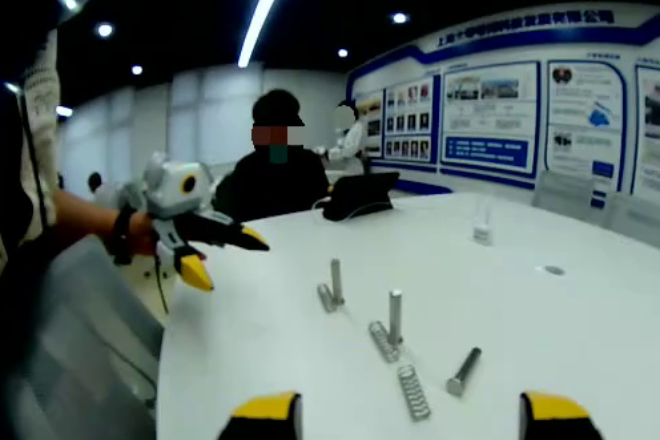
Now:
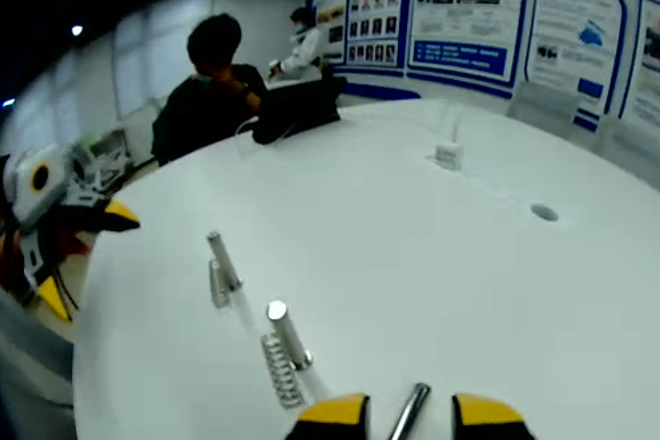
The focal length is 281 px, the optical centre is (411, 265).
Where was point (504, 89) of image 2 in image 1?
[528, 181]
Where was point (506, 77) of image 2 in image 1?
[528, 169]
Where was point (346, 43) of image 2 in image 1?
[383, 137]
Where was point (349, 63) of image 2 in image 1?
[386, 157]
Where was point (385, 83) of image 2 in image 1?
[420, 178]
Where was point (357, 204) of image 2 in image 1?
[421, 264]
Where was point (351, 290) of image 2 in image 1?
[426, 308]
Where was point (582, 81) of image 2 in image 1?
[595, 164]
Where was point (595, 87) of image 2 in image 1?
[607, 167]
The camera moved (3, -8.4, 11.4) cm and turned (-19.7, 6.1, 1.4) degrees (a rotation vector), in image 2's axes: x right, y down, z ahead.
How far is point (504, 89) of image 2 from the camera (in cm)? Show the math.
Same point in image 1: (528, 181)
Lens distortion: too large to triangulate
Depth ≈ 178.2 cm
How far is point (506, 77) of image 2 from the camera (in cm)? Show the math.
Same point in image 1: (528, 169)
Lens distortion: too large to triangulate
Depth ≈ 171.4 cm
